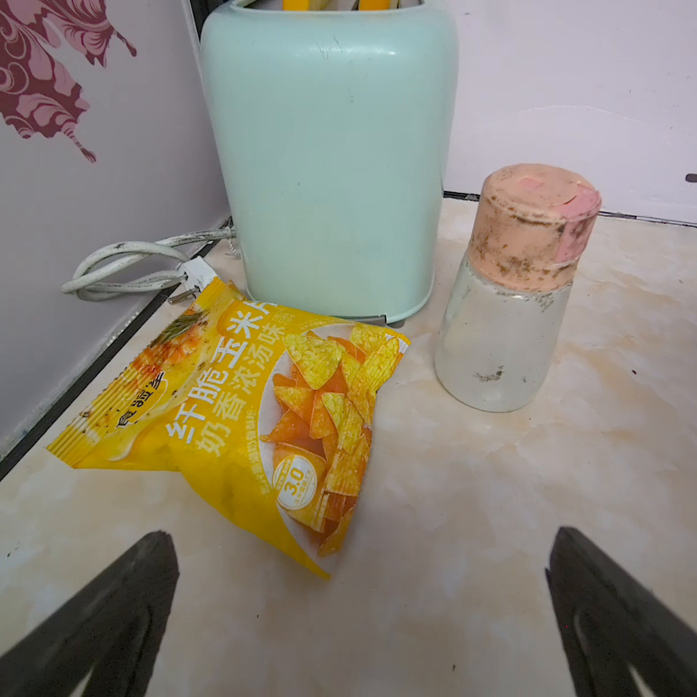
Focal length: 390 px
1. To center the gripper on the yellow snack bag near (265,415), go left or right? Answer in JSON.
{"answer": "left"}
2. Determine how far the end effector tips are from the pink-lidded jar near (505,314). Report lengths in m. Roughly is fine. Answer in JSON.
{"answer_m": 0.12}
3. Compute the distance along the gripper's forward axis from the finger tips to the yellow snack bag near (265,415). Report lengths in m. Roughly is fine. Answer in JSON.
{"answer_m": 0.08}
